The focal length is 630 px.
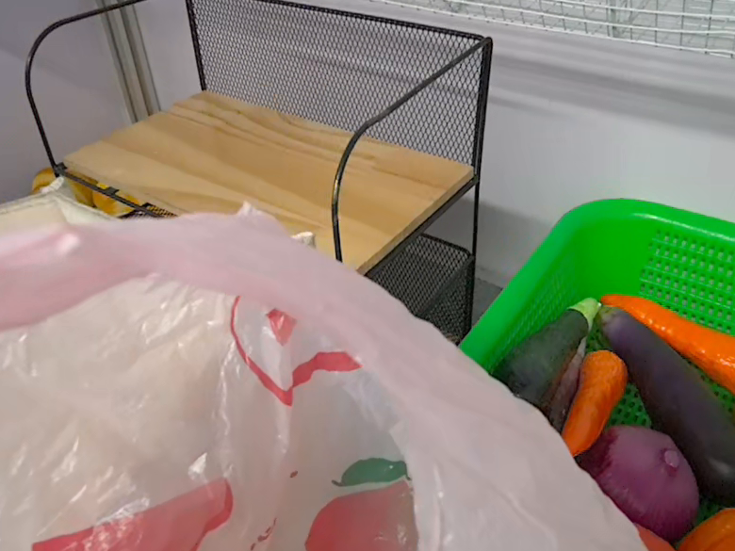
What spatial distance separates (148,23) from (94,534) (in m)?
0.760

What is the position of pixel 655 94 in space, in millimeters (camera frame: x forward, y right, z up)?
(498, 225, 129)

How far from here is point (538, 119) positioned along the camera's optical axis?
1.855 feet

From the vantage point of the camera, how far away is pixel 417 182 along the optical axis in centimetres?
44.6

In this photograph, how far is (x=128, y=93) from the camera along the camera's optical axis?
34.51 inches

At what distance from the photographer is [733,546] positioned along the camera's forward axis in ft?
1.062

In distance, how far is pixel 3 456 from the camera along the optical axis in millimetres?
173

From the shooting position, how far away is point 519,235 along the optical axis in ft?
2.074

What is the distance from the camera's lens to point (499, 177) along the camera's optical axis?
2.025 ft

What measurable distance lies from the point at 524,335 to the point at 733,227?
7.63 inches

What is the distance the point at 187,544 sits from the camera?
0.189m

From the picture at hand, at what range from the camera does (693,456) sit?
1.314ft

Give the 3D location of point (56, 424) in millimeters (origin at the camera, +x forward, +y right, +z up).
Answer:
(177, -86, -39)

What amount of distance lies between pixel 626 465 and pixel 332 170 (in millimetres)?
273

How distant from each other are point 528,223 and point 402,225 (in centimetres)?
25.5

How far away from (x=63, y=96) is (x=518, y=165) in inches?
22.22

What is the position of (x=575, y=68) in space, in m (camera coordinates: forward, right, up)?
(0.527, 0.171, 0.156)
